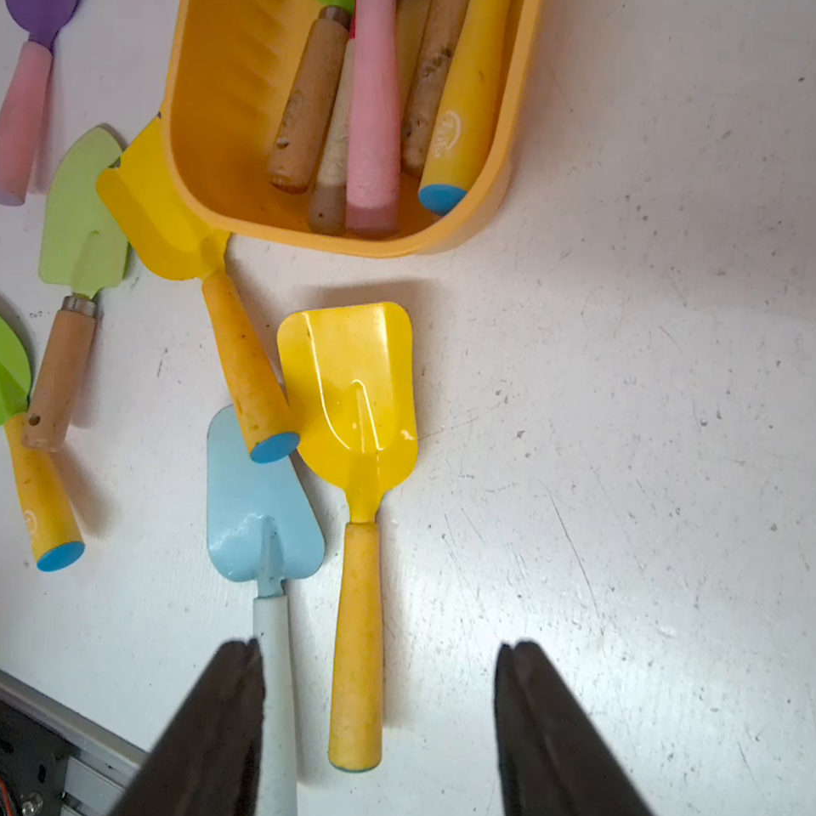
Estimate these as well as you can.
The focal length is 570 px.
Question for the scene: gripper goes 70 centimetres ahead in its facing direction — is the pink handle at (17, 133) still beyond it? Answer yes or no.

No

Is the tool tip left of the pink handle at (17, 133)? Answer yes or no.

No

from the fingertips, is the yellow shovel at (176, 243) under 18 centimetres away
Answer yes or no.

No

